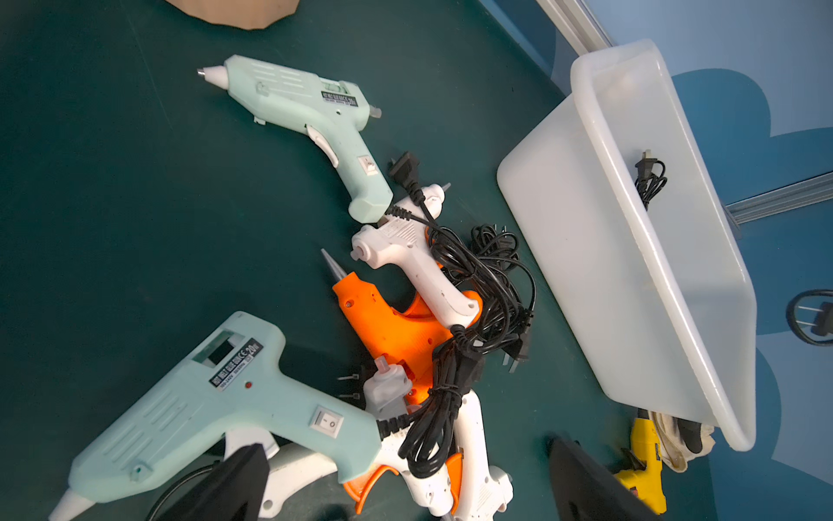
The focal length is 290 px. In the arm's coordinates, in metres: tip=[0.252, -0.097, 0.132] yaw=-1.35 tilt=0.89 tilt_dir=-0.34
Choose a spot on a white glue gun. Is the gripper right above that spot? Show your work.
White glue gun: at (395, 243)
Spot straight below the gripper: (338, 415)
Gap right in the image ≈ 0.043 m
Gap up in the image ≈ 0.103 m
Image right, in the arm's axes = (cos(yaw), sin(yaw)) = (cos(-1.35), sin(-1.35)) = (0.219, -0.976)
Image up, in the arm's axes = (-sin(yaw), cos(yaw)) = (0.976, 0.219)
Move = gap right × image right + gap up × image up = 0.043 × (0.219, -0.976) + 0.103 × (0.976, 0.219) = (0.110, -0.019) m
New position = tip + move = (0.252, -0.097) + (0.110, -0.019) = (0.362, -0.116) m
Length of the move = √(0.110² + (-0.019)²) = 0.112 m
Lined up (within 0.02 m)? 0.112 ≥ 0.02, so no
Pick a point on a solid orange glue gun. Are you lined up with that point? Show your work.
Solid orange glue gun: at (403, 337)
Spot straight below the gripper: (338, 415)
Gap right in the image ≈ 0.053 m
Gap up in the image ≈ 0.040 m
Image right, in the arm's axes = (cos(yaw), sin(yaw)) = (cos(-1.35), sin(-1.35)) = (0.219, -0.976)
Image up, in the arm's axes = (-sin(yaw), cos(yaw)) = (0.976, 0.219)
Move = gap right × image right + gap up × image up = 0.053 × (0.219, -0.976) + 0.040 × (0.976, 0.219) = (0.051, -0.043) m
New position = tip + move = (0.252, -0.097) + (0.051, -0.043) = (0.303, -0.140) m
Length of the move = √(0.051² + (-0.043)²) = 0.067 m
Lined up (within 0.02 m)? 0.067 ≥ 0.02, so no
